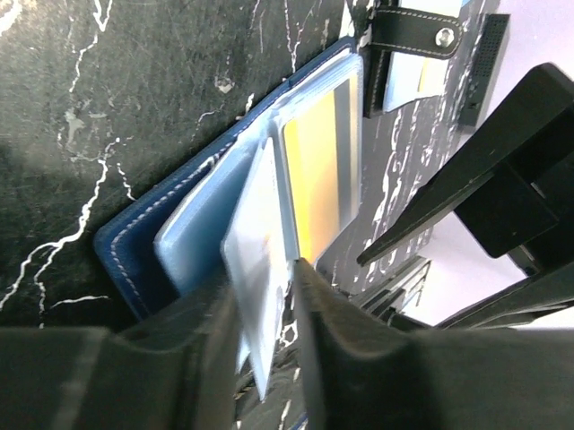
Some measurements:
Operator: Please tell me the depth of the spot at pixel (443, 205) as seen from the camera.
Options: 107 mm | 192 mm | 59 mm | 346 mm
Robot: 192 mm
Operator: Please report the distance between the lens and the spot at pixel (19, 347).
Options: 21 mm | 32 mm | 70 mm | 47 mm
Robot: 32 mm
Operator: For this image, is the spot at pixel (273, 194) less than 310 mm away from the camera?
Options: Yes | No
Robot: Yes
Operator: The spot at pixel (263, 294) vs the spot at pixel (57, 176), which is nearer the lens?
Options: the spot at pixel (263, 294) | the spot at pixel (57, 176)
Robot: the spot at pixel (57, 176)
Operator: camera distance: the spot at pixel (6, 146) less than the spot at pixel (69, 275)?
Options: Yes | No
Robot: Yes
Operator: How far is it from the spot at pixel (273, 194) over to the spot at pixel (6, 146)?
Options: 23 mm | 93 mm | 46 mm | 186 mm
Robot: 93 mm
